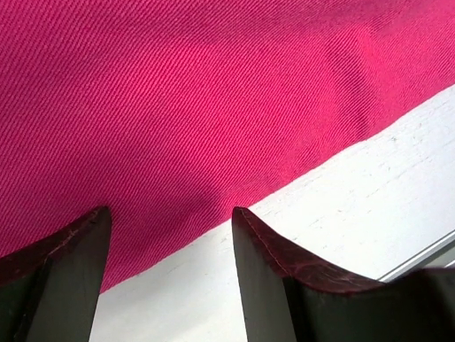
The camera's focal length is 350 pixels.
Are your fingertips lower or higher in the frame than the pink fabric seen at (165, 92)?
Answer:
Lower
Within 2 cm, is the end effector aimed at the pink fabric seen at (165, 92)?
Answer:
No
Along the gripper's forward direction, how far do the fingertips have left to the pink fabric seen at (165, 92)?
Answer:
2.4 cm
